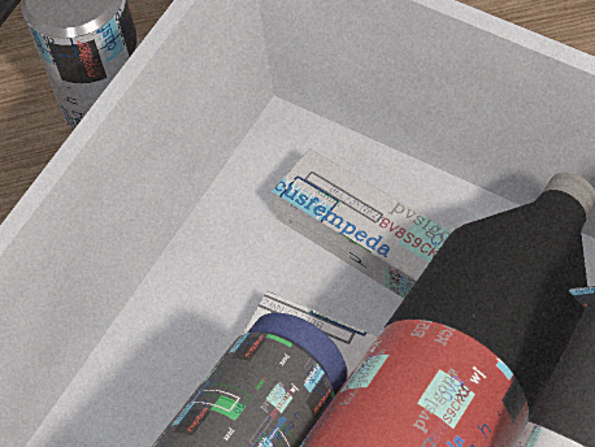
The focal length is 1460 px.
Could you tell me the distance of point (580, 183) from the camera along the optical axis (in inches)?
32.42

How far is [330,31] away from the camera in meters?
0.909

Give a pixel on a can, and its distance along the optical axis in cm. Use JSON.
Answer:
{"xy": [79, 29], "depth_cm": 90.9}

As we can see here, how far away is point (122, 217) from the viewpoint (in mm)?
884

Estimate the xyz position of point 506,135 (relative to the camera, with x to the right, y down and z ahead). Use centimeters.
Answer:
(12.8, -5.4, 89.6)

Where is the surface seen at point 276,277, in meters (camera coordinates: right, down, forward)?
(-0.014, 0.035, 0.943)

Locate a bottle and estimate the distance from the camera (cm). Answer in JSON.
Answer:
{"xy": [433, 398], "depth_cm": 69.0}

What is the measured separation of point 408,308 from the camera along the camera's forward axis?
0.742 metres

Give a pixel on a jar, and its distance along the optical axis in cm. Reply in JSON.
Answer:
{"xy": [238, 432], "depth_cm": 69.3}

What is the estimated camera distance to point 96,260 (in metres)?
0.878

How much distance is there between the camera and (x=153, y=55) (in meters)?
0.832

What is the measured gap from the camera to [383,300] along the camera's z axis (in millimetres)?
928

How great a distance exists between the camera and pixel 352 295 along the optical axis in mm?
931
